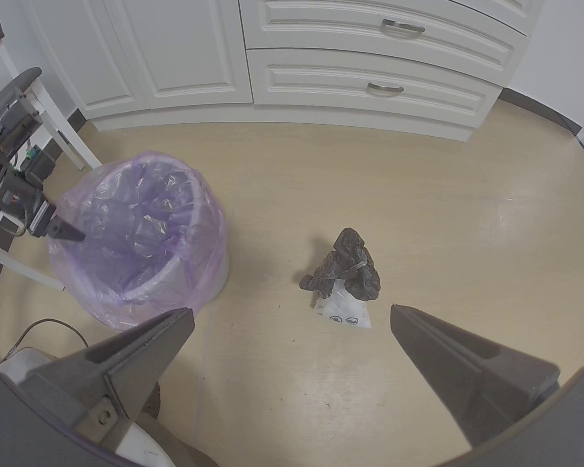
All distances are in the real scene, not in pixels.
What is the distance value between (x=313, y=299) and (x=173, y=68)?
74.9 cm

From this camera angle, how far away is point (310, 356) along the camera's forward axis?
393 millimetres

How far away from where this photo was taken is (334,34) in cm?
38.5

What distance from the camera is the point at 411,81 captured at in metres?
0.473

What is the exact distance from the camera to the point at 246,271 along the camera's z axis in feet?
1.528

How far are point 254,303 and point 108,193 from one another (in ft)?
1.129

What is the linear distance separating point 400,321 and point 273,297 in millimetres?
376

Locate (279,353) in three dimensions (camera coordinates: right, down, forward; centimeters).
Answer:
(-2.2, 23.4, 39.6)

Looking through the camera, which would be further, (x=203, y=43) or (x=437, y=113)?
(x=437, y=113)

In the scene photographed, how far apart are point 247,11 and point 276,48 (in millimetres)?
124

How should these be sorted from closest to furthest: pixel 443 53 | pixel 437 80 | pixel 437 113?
1. pixel 443 53
2. pixel 437 80
3. pixel 437 113

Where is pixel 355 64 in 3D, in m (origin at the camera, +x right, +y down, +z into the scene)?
(0.177, -0.445, 0.456)

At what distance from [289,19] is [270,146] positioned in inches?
14.27

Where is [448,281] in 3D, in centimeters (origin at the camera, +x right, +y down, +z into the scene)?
(36.9, 12.3, 44.2)

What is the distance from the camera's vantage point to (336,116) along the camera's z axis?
0.630 metres

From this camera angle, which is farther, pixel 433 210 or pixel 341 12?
pixel 433 210

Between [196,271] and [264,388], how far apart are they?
275 mm

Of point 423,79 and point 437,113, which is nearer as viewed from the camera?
point 423,79

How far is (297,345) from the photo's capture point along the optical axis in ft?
1.321

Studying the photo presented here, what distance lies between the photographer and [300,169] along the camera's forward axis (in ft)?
1.921

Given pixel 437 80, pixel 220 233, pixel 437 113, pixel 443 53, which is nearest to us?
pixel 220 233

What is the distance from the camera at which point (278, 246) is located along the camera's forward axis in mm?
491

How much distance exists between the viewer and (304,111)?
2.050ft
